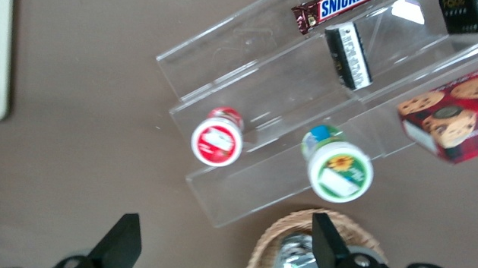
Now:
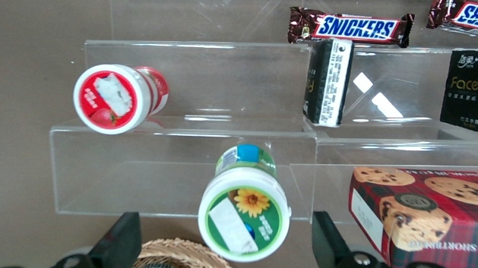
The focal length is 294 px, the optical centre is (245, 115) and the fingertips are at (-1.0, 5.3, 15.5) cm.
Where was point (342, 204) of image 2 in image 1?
[400, 133]
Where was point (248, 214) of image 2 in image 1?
[342, 171]
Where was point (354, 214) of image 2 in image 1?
[411, 137]
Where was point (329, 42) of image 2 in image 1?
[336, 31]
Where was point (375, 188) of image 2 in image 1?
[416, 115]
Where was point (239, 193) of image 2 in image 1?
[331, 161]
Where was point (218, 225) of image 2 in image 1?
[328, 184]
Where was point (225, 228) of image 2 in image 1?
[333, 185]
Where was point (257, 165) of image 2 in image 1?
[332, 139]
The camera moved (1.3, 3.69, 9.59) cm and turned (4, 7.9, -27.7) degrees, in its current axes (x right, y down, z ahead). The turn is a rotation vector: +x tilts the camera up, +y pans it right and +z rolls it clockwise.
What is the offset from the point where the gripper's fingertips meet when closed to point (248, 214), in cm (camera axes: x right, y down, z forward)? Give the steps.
Match in image 1: (342, 171)
Lens distortion: small, but the parallax is too slight for a reliable depth
Estimated depth ≈ 17.2 cm
Right of the camera = (x - centre x) × depth / focal length = (248 - 245) × 17.2 / 294 = 0.2 cm
Down from the camera = (y - centre y) × depth / focal length = (214 - 115) × 17.2 / 294 = 5.8 cm
From the fingertips = (right, down, depth) - fingertips = (0.2, 5.8, 17.2) - (-1.0, 5.3, 15.5) = (1.2, 0.5, 1.7) cm
Between the fingers? no
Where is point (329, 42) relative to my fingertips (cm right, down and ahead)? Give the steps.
Match in image 1: (336, 31)
Lens distortion: small
Without the rotation = (336, 31) rotated by (-4, -7.9, 27.7) degrees = (316, 95)
Parallax in y = 95 - 42 = 53 px
Pixels from centre = 95 - 115 = -20 px
Depth = (focal length × move down - pixels from centre × move ahead) / parallax = (294 × 3.69 - (-20) × 9.59) / 53 = (1084.86 - (-191.8)) / 53 = 1276.66 / 53 = 24.1 cm
Right of the camera = (x - centre x) × depth / focal length = (329 - 245) × 24.1 / 294 = 6.9 cm
Down from the camera = (y - centre y) × depth / focal length = (42 - 115) × 24.1 / 294 = -6.0 cm
From the fingertips = (right, down, depth) - fingertips = (6.9, -6.0, 24.1) - (-1.0, 5.3, 15.5) = (7.9, -11.3, 8.6) cm
Between the fingers? no
